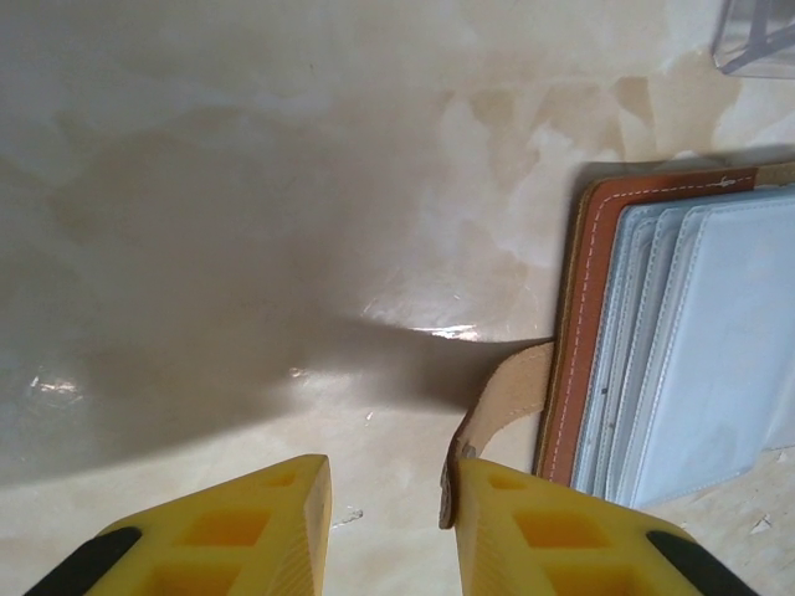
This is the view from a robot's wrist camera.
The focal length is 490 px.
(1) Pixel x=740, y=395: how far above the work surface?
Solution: Its height is 0.016m.
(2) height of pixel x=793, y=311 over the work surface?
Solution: Its height is 0.015m.
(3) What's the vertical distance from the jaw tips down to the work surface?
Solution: The drop is 0.023m.
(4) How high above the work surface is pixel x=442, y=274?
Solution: It's 0.000m up.
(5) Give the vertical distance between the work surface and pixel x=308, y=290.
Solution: Its height is 0.000m.
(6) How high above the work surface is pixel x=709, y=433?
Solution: Its height is 0.015m.
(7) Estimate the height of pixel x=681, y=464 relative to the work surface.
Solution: Its height is 0.015m.
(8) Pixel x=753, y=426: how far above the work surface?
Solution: It's 0.016m up.
